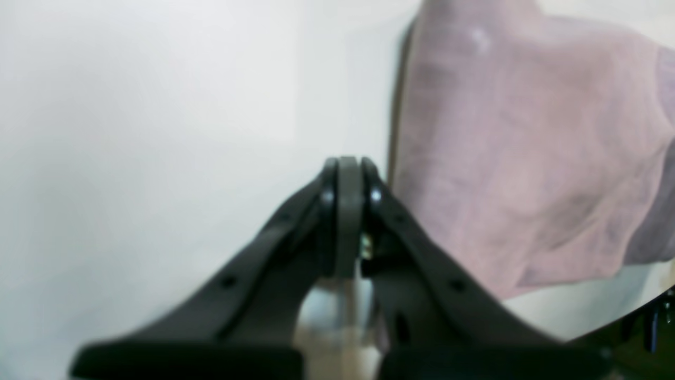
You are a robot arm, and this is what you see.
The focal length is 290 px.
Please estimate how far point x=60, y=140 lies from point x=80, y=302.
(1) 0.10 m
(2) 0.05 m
(2) 0.05 m
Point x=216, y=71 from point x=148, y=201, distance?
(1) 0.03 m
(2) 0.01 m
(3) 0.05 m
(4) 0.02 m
(3) 0.05 m
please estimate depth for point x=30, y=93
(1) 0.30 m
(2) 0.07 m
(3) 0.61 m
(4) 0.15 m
(2) 0.07 m
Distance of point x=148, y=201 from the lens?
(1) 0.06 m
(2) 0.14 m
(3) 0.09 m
(3) 0.09 m
